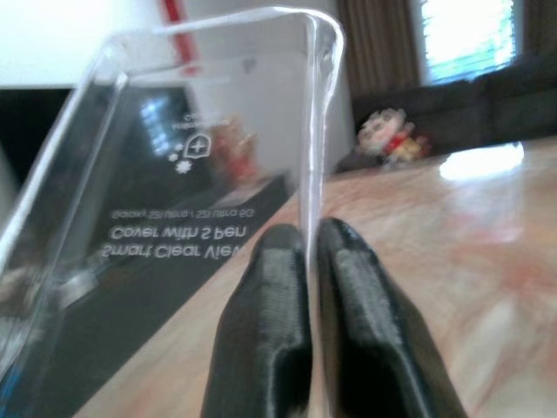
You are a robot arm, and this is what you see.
depth of the spot at pixel (x=488, y=333)
Answer in cm. Tell me briefly.

Close to 28.0 cm.

depth from camera for the spot at pixel (x=546, y=275)
Answer in cm. Tell me briefly.

The depth is 32.9 cm.

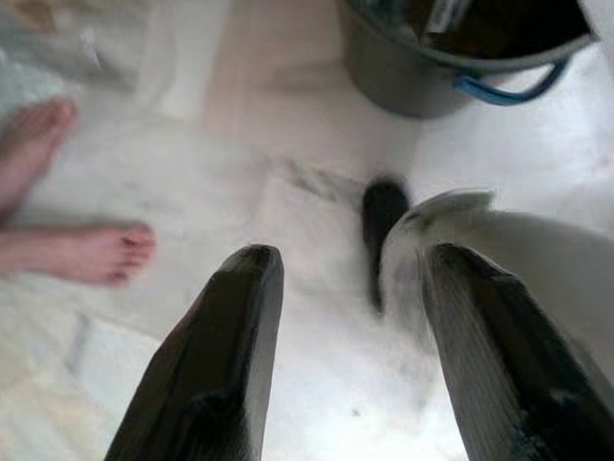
depth of the spot at pixel (x=125, y=32)
Answer in cm. Tell me briefly.

Close to 63.1 cm.

depth from camera for the spot at pixel (x=187, y=167)
Answer in cm. Tell me briefly.

The depth is 62.9 cm.

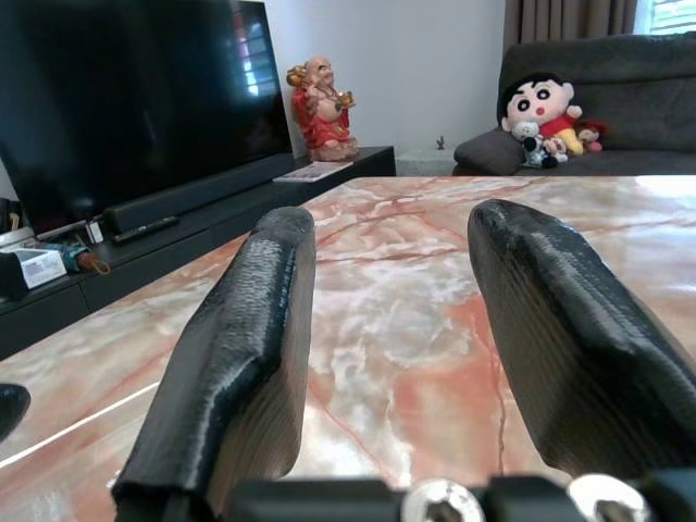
depth of the spot at pixel (x=668, y=194)
Answer in cm. Tell me briefly.

Close to 47.3 cm.

depth from camera for the spot at pixel (x=359, y=464)
Answer in cm. Tell me briefly.

The depth is 20.5 cm.

